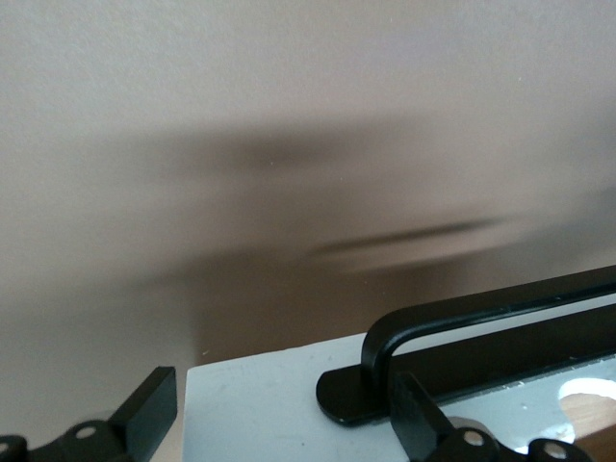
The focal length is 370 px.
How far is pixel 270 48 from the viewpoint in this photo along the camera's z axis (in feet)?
0.780

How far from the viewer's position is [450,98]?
0.933 ft

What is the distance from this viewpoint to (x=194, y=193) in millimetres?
258

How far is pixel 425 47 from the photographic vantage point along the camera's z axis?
0.869 ft

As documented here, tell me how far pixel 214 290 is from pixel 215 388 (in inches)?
4.83

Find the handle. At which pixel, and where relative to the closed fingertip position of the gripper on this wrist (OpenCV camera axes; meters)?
(481, 312), offset (0.083, -0.029, -0.007)

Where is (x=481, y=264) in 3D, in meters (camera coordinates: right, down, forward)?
(0.163, 0.028, 0.356)

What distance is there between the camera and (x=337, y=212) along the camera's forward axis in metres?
0.292

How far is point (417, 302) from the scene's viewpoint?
1.149 ft

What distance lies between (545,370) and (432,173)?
0.176 meters

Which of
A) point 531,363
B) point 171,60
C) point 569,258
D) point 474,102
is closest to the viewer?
point 531,363

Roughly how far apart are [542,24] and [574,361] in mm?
253

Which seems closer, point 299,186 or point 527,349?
point 527,349

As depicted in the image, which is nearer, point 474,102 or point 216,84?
point 216,84

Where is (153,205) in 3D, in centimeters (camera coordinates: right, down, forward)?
(-10.7, -2.0, 25.3)

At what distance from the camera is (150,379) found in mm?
136

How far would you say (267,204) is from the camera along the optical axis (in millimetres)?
275

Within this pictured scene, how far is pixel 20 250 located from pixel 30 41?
0.127m
